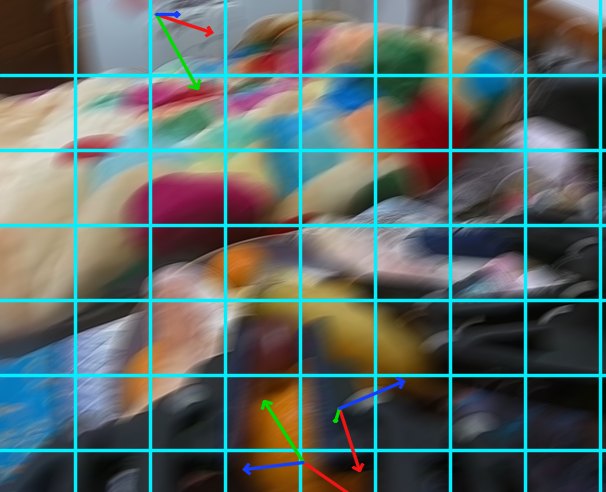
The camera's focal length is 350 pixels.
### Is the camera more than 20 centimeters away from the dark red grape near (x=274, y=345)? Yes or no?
no

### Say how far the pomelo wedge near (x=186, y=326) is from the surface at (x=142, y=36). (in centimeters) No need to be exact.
They're about 192 centimeters apart.

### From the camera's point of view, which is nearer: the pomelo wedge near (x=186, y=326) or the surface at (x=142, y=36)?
The pomelo wedge near (x=186, y=326) sits closer.

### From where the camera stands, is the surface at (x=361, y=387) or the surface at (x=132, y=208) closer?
the surface at (x=361, y=387)

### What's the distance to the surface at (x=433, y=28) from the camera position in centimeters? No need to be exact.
130 centimeters, roughly.

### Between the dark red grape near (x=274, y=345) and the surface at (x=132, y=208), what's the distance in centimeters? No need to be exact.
That's roughly 28 centimeters.

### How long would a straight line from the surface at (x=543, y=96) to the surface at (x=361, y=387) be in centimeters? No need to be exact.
About 106 centimeters apart.

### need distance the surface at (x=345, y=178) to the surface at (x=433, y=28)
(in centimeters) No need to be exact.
My estimate is 134 centimeters.

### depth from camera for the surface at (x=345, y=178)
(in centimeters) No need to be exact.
The surface at (x=345, y=178) sits about 47 centimeters away.

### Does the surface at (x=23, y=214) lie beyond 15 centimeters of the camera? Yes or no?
yes

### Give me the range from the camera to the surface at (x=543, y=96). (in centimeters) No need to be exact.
The depth is 76 centimeters.

